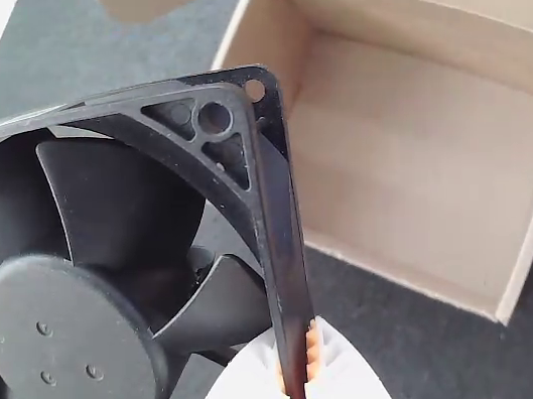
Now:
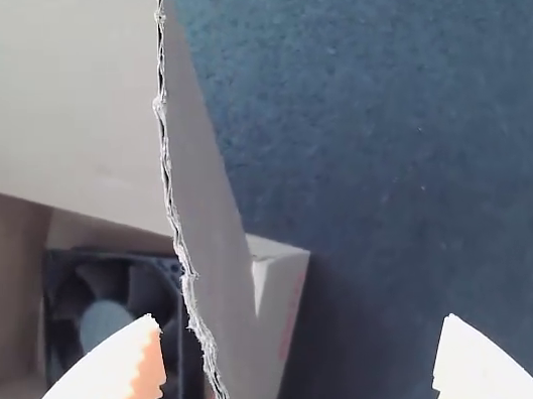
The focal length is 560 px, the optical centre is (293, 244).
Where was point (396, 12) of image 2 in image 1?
out of view
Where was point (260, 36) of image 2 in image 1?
out of view
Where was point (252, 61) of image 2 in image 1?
out of view
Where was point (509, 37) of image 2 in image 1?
out of view
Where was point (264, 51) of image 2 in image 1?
out of view
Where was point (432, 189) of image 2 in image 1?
out of view
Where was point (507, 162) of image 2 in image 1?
out of view
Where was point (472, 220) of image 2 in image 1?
out of view
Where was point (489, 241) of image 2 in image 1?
out of view
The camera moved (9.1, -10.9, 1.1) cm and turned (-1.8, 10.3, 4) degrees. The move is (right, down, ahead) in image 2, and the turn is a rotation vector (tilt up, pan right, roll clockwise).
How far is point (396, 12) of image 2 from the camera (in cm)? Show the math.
Same point in image 1: out of view, so can't triangulate
Depth ≈ 28.2 cm
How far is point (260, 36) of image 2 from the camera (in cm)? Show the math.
Same point in image 1: out of view, so can't triangulate
Depth ≈ 29.8 cm
